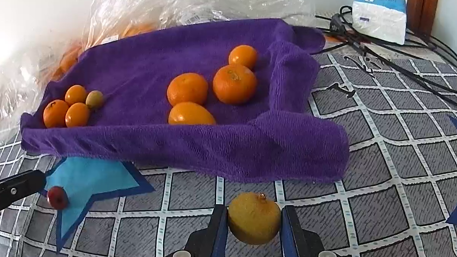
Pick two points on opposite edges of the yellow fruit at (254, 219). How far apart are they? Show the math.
Physical size ≈ 2.6 cm
Edge pixels: (254, 192), (254, 245)
Size in pixels = 245 - 192 = 53 px
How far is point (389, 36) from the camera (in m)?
0.292
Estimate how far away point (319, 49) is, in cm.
27.4
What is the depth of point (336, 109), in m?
0.202
